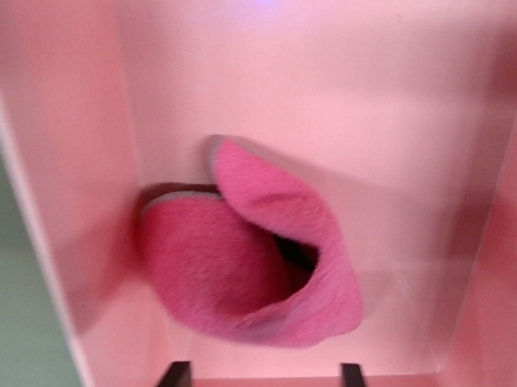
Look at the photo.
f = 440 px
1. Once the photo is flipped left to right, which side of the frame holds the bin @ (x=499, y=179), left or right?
Left.
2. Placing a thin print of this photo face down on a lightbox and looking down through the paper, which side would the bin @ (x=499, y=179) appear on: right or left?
Left.
